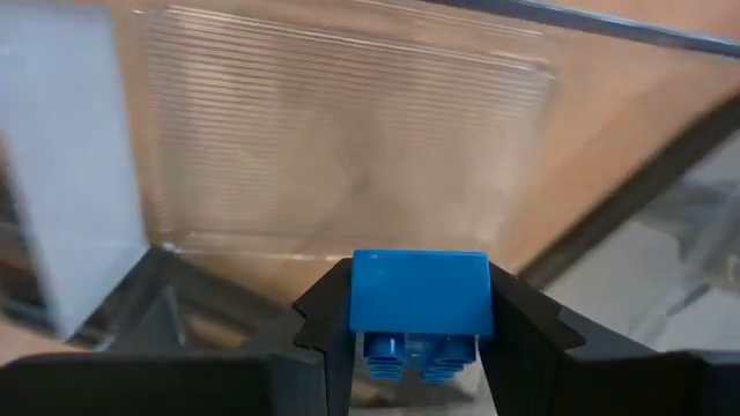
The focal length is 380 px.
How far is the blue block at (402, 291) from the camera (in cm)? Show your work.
True size ≈ 3.0 cm
Edges: (352, 289), (490, 295)
Size in the image = √((490 − 352)² + (295 − 289)²) = 138 px
Depth = focal length × true size ÷ size in the image = 380 × 3.0 ÷ 138 = 8.3 cm
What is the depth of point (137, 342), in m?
0.17
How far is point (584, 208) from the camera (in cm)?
24.8
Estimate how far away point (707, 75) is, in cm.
21.3
